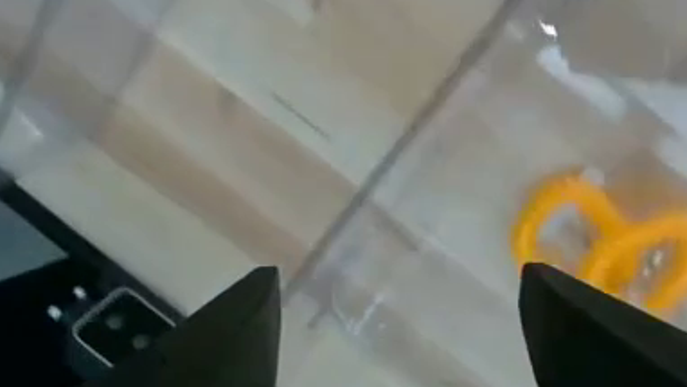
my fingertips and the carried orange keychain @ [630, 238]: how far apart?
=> 141 millimetres
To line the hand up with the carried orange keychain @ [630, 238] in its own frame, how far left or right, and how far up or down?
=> 91 millimetres to the right and 35 millimetres down
